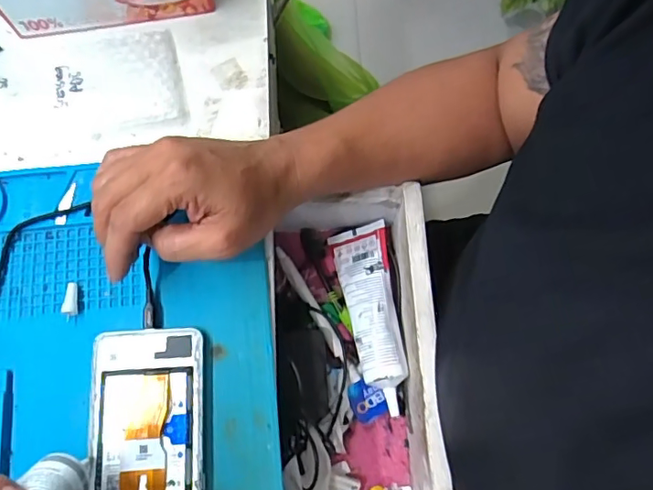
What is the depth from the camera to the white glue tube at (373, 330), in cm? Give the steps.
Edges: (349, 230), (395, 417)
Real span parallel to the image plane ≈ 17.0 cm
Span in the image = √((395 − 349)² + (417 − 230)²) = 193 px
Focal length ≈ 520 px
Depth = focal length × real span / span in the image = 520 × 17.0 / 193 = 45.8 cm
